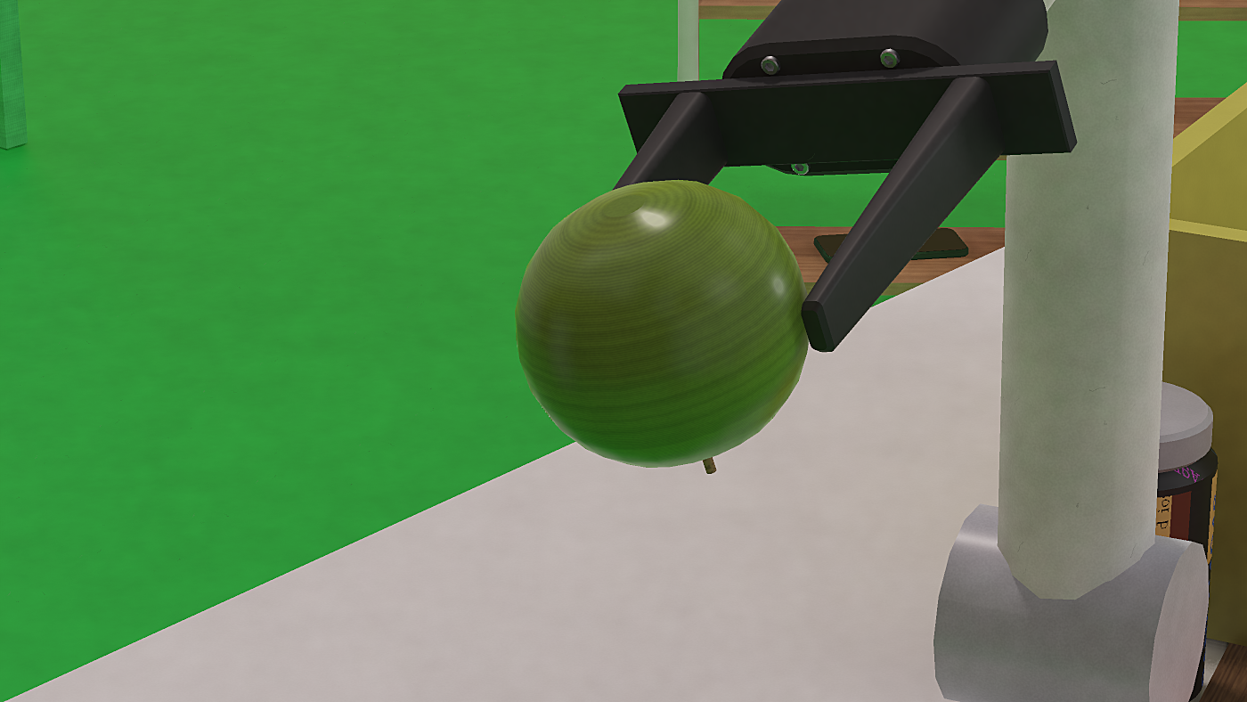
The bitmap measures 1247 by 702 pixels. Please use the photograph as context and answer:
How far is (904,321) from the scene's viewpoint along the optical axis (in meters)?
1.684

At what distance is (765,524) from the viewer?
4.748 feet

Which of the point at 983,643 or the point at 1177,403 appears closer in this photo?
the point at 983,643

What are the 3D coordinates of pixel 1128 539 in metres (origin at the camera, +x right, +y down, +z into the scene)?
(0.166, 0.062, 1.087)

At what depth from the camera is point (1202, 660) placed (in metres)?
1.271

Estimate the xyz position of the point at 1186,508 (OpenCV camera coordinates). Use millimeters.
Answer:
(210, 59, 1232)

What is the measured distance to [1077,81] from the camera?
1.021 meters

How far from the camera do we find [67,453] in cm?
322.7

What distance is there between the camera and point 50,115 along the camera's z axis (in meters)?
4.288

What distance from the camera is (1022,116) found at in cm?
81.7

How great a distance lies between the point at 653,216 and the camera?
74.5 cm

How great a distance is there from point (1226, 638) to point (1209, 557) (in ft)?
0.279

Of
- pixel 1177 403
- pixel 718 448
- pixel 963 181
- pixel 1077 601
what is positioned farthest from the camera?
pixel 1177 403

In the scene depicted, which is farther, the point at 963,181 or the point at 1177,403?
the point at 1177,403

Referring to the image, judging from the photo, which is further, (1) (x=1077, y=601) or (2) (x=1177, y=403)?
(2) (x=1177, y=403)

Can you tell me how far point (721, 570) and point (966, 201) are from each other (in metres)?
2.581

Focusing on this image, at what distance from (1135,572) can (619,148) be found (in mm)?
3079

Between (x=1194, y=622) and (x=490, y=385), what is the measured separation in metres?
2.292

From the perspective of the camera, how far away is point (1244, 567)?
1315 millimetres

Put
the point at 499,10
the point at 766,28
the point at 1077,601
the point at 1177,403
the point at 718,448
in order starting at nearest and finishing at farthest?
the point at 718,448 → the point at 766,28 → the point at 1077,601 → the point at 1177,403 → the point at 499,10

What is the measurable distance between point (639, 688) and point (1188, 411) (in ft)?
0.789

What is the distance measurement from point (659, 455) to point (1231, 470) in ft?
1.972

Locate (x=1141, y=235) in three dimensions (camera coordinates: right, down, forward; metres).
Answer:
(0.164, -0.036, 1.044)
